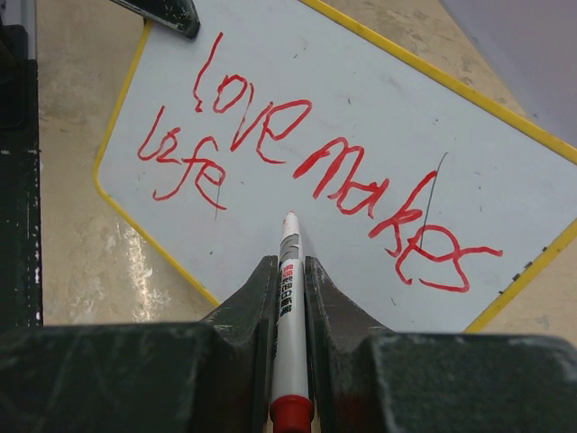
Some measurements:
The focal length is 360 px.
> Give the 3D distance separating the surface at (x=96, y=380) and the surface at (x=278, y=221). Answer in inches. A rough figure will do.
About 7 inches, straight-line.
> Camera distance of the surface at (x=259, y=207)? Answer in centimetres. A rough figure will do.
I'd estimate 22 centimetres.
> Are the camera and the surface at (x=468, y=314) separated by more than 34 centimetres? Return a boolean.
False
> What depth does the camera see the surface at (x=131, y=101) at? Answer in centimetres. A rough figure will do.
Maybe 27 centimetres.
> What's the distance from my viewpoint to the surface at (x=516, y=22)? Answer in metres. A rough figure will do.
The depth is 0.57 metres.
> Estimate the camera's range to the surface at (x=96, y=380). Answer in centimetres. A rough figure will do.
I'd estimate 3 centimetres.
